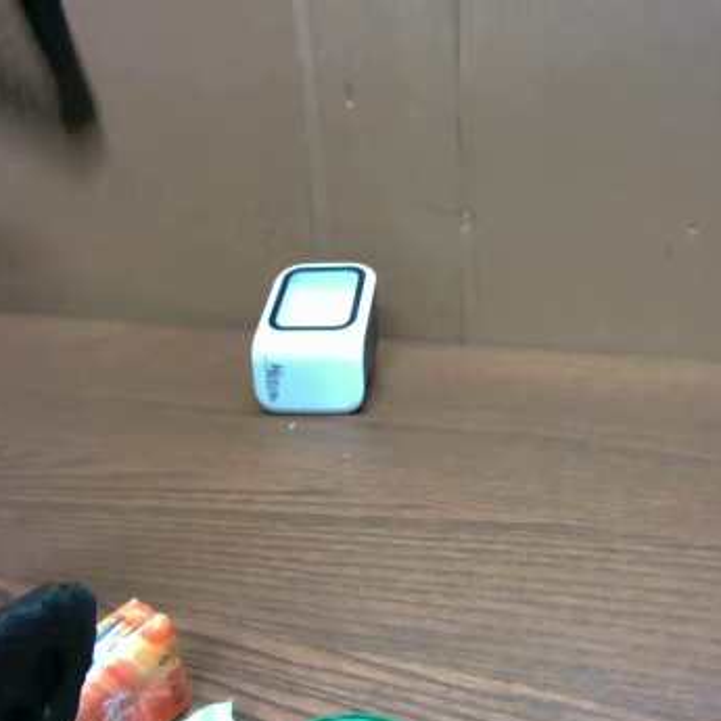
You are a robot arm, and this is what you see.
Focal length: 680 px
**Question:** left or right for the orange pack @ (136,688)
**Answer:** left

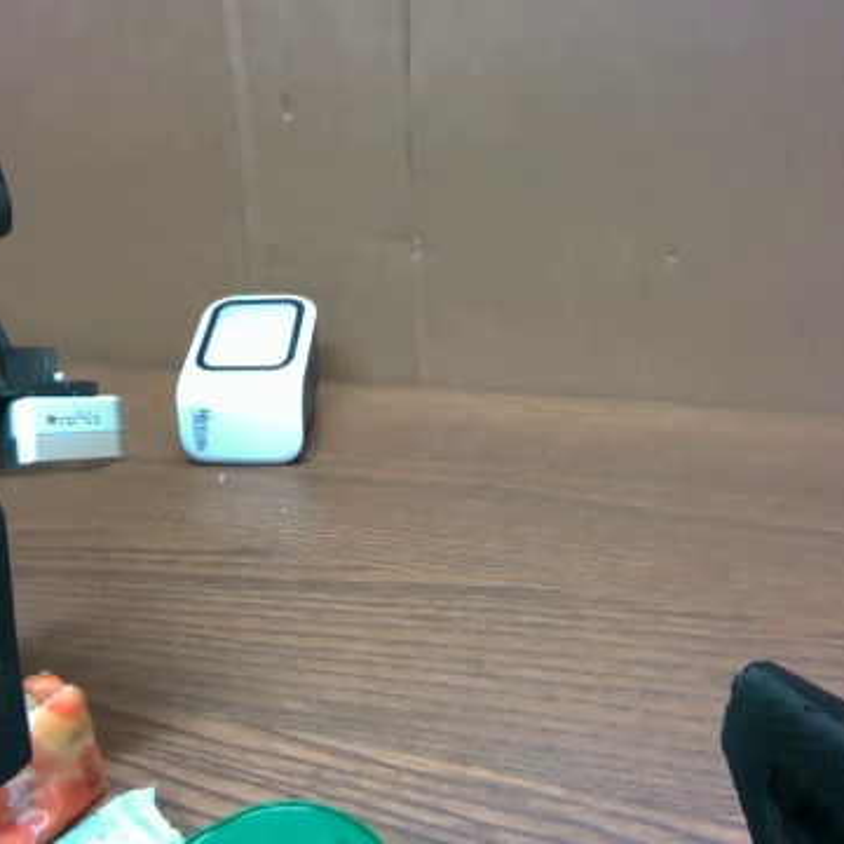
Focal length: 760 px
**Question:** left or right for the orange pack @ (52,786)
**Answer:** left

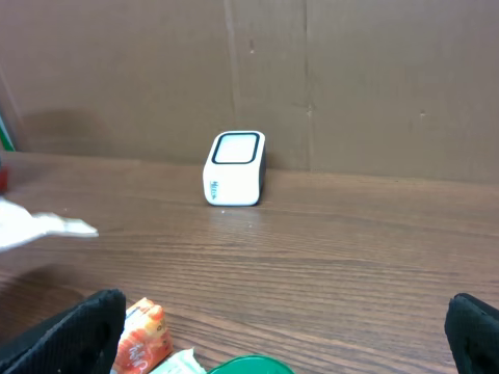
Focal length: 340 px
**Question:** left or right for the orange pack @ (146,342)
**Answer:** left

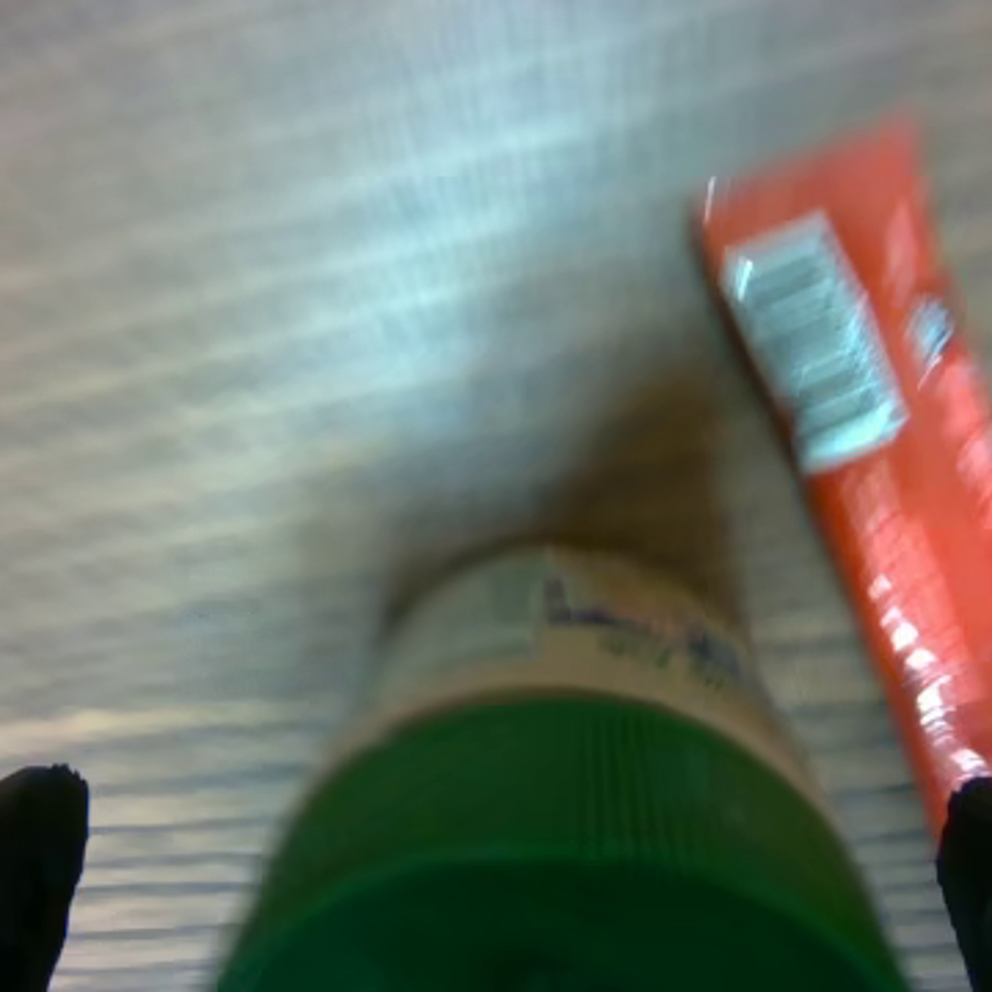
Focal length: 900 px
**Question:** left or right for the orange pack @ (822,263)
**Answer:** right

